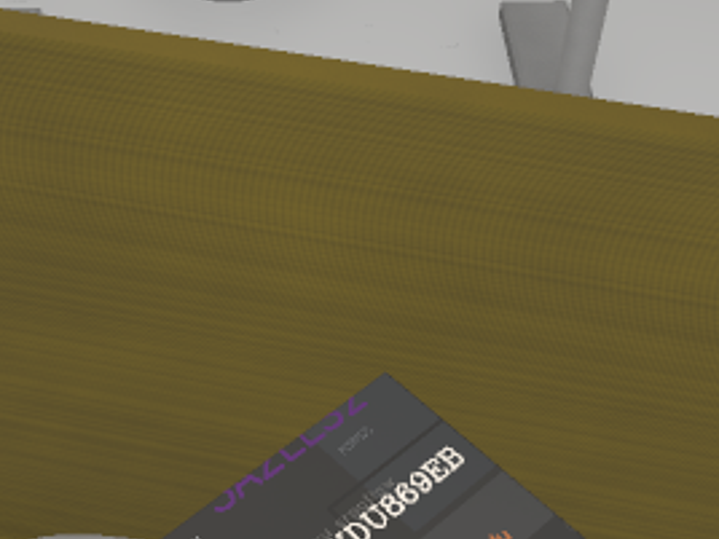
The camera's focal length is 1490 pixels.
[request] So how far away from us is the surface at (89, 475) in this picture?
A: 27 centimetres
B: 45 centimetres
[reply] B
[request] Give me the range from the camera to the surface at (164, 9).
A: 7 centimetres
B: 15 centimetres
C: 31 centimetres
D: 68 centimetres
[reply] D
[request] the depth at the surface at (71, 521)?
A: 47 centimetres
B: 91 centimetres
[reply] A
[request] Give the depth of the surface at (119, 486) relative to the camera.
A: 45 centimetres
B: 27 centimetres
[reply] A
